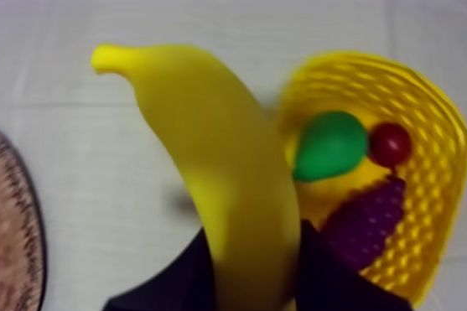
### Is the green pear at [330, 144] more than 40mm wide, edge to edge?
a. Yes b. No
a

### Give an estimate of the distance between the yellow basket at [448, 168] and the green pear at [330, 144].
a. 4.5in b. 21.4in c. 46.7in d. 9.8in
a

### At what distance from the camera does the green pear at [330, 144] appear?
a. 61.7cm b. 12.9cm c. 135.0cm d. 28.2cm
d

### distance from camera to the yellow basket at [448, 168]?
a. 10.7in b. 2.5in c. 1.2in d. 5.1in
a

